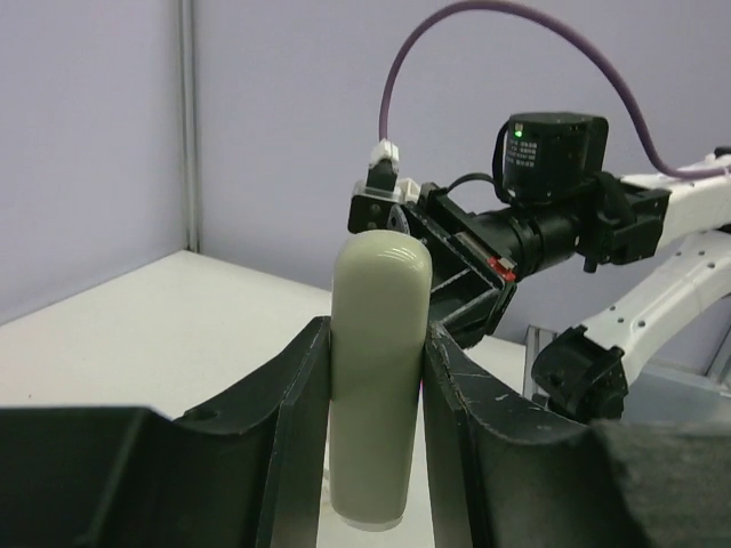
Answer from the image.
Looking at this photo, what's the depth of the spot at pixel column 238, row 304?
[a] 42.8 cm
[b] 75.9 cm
b
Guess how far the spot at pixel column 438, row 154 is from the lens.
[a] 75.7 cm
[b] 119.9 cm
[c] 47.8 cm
a
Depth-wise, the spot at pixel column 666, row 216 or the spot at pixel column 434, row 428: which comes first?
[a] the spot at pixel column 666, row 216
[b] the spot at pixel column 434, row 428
b
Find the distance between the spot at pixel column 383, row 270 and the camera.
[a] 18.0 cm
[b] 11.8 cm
b
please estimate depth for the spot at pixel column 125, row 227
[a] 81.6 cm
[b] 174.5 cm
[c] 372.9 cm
a
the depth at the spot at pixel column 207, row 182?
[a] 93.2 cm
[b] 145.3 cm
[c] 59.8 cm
a
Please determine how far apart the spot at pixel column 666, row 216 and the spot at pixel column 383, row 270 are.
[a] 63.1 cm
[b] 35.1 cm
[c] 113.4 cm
b
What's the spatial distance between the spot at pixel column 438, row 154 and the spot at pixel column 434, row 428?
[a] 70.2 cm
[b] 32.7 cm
a
